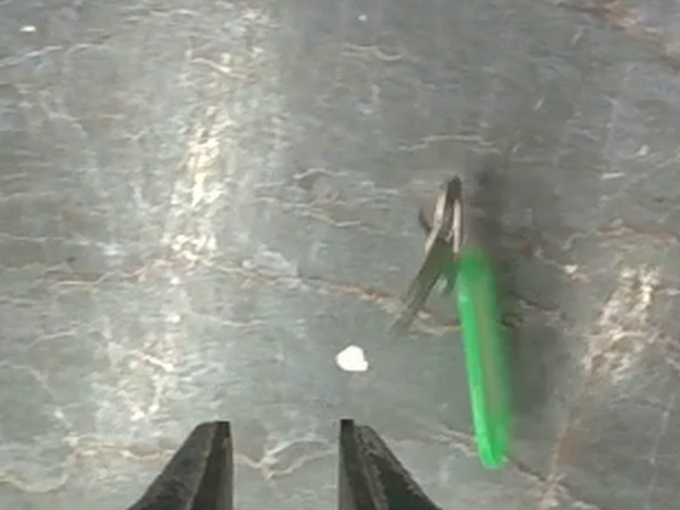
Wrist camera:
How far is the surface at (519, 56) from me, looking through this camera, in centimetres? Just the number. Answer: 21.4
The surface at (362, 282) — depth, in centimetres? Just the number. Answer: 22.7
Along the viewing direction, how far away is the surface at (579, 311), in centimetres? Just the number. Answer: 21.8
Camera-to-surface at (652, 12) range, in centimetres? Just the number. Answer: 20.8
